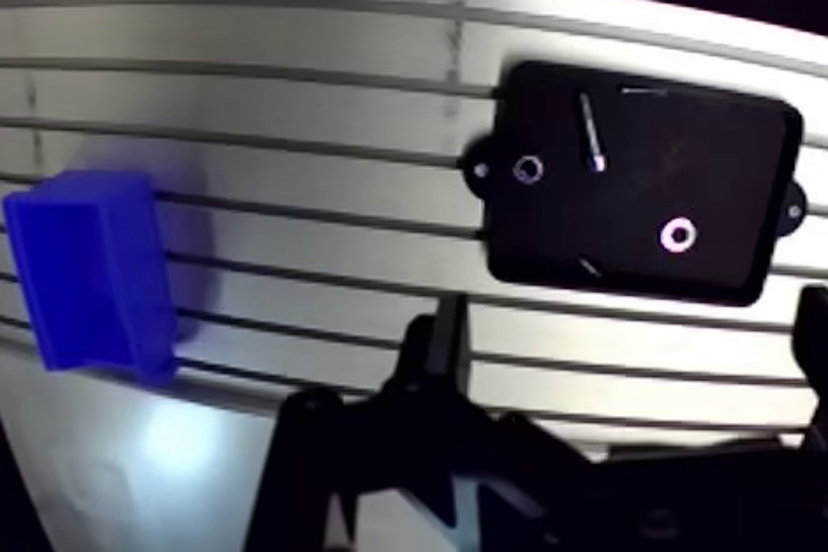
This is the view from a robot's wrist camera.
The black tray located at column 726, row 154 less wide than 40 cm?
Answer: yes
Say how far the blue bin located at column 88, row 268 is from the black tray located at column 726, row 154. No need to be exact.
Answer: 51 cm
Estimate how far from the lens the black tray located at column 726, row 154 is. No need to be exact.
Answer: 44 cm
